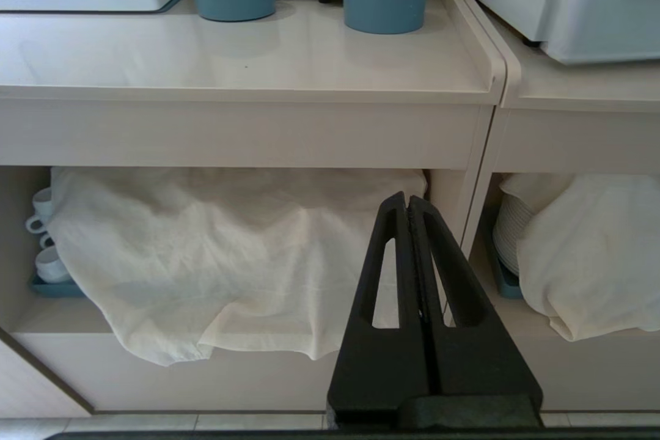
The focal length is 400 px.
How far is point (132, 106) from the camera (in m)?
0.432
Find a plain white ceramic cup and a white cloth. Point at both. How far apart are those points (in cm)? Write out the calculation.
Plain white ceramic cup: pixel (50, 267), depth ≈ 77.7 cm
White cloth: pixel (213, 254), depth ≈ 72.8 cm
Gap across the image ≈ 34.6 cm
Depth gap = 77.7 - 72.8 = 4.9 cm
Straight-line distance = √(gap across the image² + depth gap²) = √(34.6² + 4.9²) = 34.9 cm
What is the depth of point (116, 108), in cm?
43.4
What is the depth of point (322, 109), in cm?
43.7
